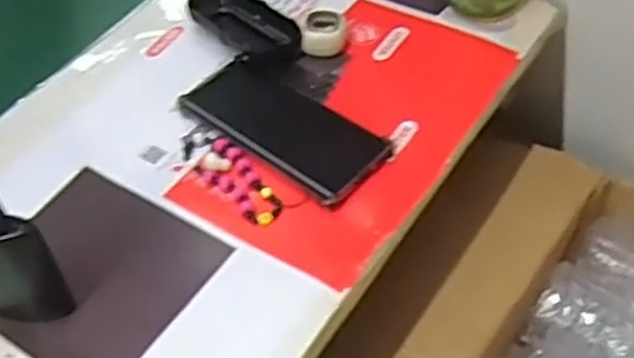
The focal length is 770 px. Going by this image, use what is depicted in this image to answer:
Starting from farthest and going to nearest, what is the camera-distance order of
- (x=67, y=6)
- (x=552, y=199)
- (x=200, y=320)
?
(x=67, y=6), (x=552, y=199), (x=200, y=320)

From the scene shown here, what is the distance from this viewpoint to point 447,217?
2.244 ft

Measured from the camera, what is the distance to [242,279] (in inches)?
20.31

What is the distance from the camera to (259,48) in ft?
2.166

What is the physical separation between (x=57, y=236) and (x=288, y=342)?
0.188 metres

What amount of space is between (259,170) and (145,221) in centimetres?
9.3

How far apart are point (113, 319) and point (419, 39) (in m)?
0.352

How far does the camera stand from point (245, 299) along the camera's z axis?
0.506 m

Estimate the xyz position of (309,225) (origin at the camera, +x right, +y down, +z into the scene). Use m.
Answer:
(-0.005, 0.033, 0.546)

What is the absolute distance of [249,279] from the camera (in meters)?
0.515

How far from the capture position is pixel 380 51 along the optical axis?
2.179 ft

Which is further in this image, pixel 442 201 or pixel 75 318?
pixel 442 201

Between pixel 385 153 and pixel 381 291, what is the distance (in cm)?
12.7

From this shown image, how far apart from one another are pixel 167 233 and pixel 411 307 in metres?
0.211

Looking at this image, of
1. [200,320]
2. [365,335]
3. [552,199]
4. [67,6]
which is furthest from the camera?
[67,6]

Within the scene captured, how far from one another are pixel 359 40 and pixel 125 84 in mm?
208

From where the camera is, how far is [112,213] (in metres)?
0.553

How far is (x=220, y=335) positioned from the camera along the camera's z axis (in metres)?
0.490

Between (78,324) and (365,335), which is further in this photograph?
(365,335)

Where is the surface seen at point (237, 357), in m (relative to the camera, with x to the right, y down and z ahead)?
(-0.050, 0.112, 0.480)

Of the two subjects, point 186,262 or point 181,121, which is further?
point 181,121

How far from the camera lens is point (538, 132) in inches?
31.45

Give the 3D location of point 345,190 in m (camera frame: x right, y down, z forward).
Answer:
(0.020, 0.008, 0.557)
